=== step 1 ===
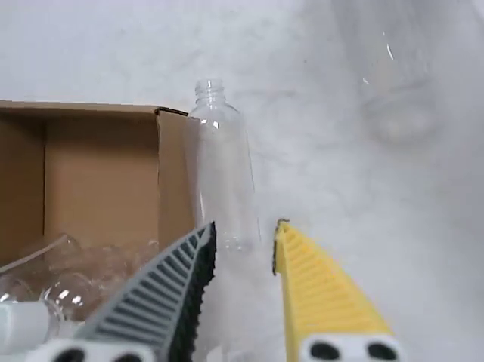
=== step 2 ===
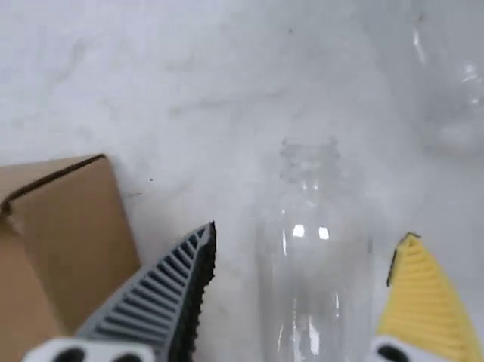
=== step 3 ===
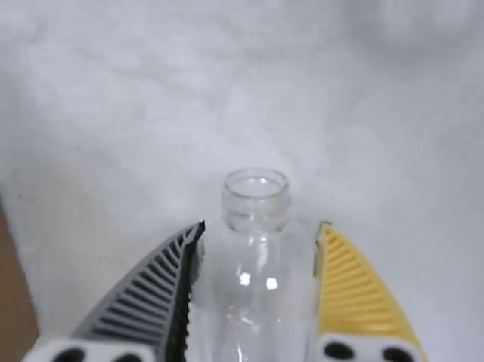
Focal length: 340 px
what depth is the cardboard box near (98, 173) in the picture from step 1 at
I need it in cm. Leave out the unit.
28.7

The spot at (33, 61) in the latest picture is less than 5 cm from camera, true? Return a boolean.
false

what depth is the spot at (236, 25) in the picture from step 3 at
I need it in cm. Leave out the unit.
10.9

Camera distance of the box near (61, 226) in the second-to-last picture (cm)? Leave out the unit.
10.6

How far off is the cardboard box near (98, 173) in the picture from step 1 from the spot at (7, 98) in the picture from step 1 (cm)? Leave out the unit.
12.3

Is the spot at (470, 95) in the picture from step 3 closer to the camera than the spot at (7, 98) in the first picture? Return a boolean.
true

